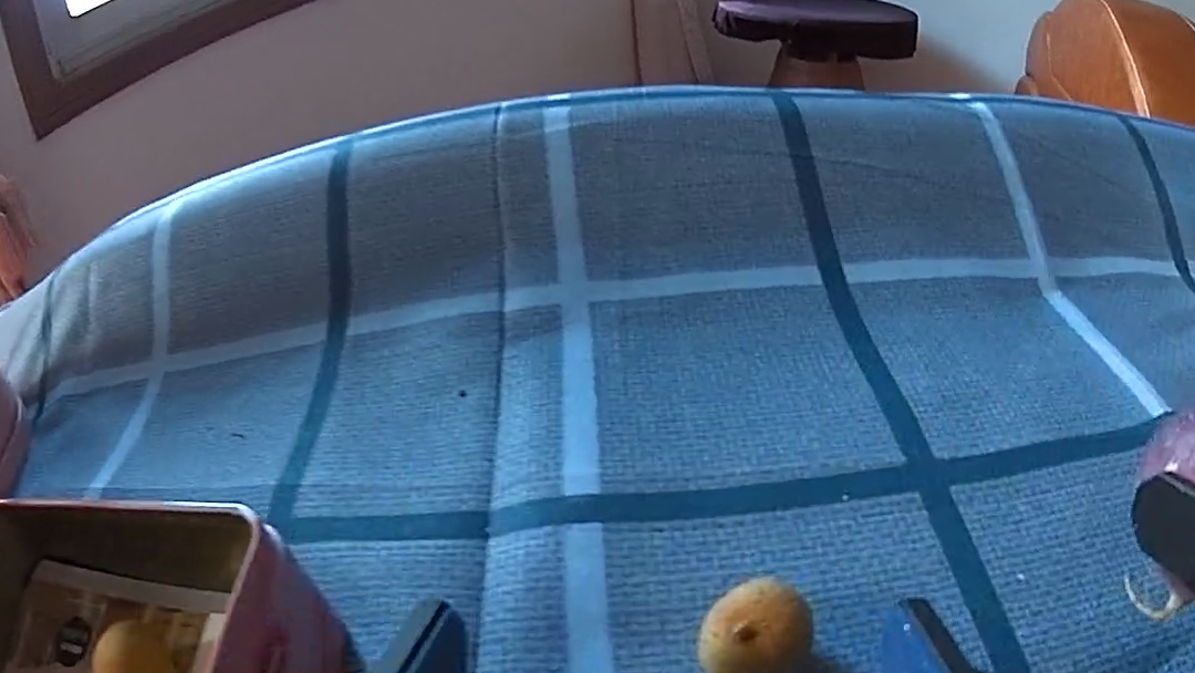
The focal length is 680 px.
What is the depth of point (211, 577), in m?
0.162
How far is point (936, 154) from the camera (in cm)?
27.4
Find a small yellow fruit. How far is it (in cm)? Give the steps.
Location: (756, 637)
Opposite edges: (699, 635), (812, 635)
Apparent size = 812 − 699 = 113 px
Real size ≈ 2.5 cm
Depth = focal length × real size ÷ apparent size = 680 × 2.5 ÷ 113 = 15.0 cm
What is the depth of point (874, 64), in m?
2.015
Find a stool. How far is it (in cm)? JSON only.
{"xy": [823, 32], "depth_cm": 156.6}
